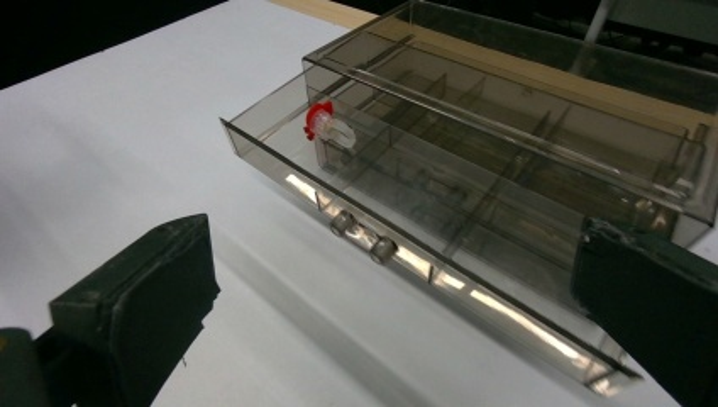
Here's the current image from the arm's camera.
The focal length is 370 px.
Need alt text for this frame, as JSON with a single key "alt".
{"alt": "Open gripper jaws in front of a smoky transparent drawer box on a white table, with a small red and clear item in the pulled-out drawer"}
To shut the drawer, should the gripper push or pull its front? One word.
Push
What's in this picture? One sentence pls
A dark two-fingered gripper is facing a see-through smoky plastic box with its drawer pulled out and a small red and clear object in one corner, all on a white surface.
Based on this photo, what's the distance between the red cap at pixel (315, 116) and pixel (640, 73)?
About 20.1 cm
